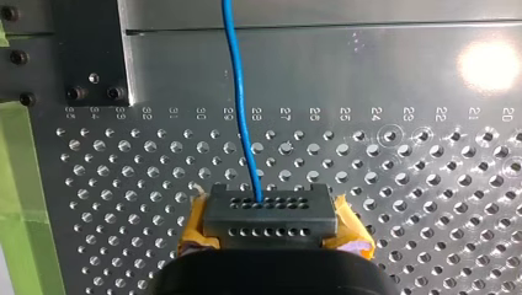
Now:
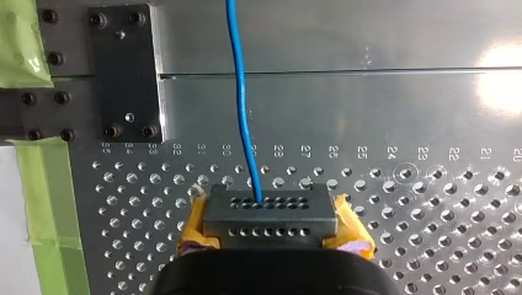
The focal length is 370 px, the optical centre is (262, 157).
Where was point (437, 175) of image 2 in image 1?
[423, 137]
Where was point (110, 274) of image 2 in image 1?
[81, 249]
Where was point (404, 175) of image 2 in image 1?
[389, 137]
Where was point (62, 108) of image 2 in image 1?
[19, 69]
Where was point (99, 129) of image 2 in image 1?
[61, 92]
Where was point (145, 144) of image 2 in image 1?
[112, 108]
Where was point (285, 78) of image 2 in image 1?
[262, 32]
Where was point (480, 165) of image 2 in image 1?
[468, 126]
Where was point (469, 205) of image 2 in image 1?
[456, 169]
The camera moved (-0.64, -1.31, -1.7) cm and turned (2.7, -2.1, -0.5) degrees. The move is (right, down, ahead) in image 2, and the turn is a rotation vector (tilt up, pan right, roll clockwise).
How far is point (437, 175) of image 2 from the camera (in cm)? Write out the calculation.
In image 1: (423, 137)
Lens distortion: small
Without the rotation = (423, 137) rotated by (-2.7, 2.1, 0.5) degrees = (439, 156)
Shift in y = 156 − 175 = -19 px
Pixels from centre = 156 − 157 = -1 px
Depth = (focal length × move down − pixels from centre × move ahead) ÷ shift = (370 × (-1.31) − (-1) × (-1.7)) ÷ (-19) = (-484.7 − 1.7) ÷ (-19) = -486.4 ÷ (-19) = 25.6 cm
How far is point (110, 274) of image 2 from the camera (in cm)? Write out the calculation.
In image 1: (81, 249)
Lens distortion: small
Without the rotation = (81, 249) rotated by (-2.7, 2.1, 0.5) degrees = (94, 264)
Shift in x = 94 − 110 = -16 px
Pixels from centre = 94 − 262 = -168 px
Depth = (focal length × move right − pixels from centre × move ahead) ÷ shift = (370 × (-0.64) − (-168) × (-1.7)) ÷ (-16) = (-236.8 − 285.6) ÷ (-16) = -522.4 ÷ (-16) = 32.6 cm
